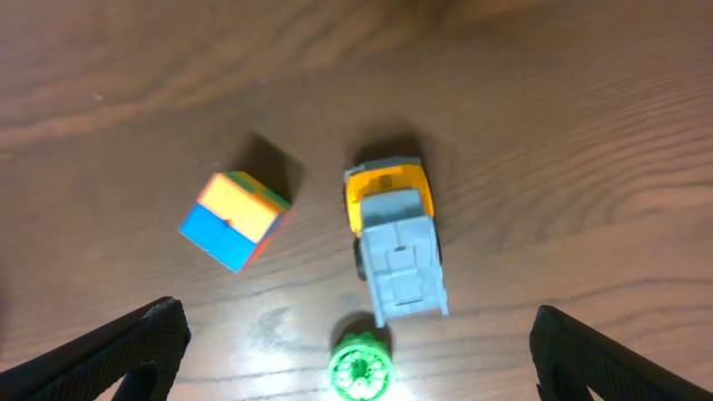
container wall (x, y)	Container wall not visible
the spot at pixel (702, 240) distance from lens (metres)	0.27
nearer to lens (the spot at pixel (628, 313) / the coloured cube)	coloured cube
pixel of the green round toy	(361, 369)
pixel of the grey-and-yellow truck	(397, 241)
